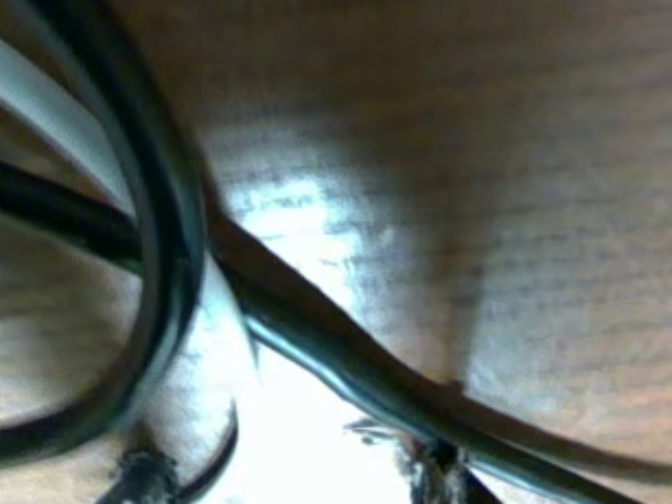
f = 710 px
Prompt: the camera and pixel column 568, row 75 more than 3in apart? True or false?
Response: false

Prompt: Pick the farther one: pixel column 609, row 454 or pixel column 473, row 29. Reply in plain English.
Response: Farther: pixel column 609, row 454

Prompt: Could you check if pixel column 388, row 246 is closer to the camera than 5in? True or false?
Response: true

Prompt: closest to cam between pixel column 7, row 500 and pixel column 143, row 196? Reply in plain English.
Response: Pixel column 143, row 196 is nearer.

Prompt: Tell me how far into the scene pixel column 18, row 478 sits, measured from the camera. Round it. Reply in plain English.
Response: Approximately 4in.

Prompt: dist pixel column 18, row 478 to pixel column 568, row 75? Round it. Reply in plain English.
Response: I'd say 3in.

